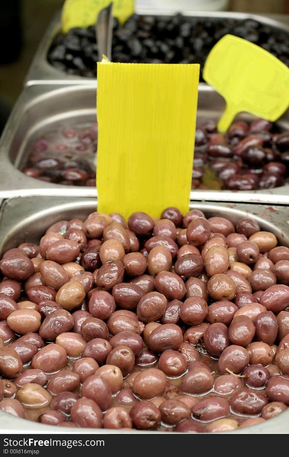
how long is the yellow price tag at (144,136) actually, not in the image 11.6 centimeters
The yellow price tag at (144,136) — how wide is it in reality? 7.6 centimeters
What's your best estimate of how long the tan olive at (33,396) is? 2.2 centimeters
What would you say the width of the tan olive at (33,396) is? 1.5 centimeters
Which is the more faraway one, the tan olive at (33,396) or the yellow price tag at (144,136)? the yellow price tag
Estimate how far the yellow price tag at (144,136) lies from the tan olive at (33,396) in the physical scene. 22.3 centimeters
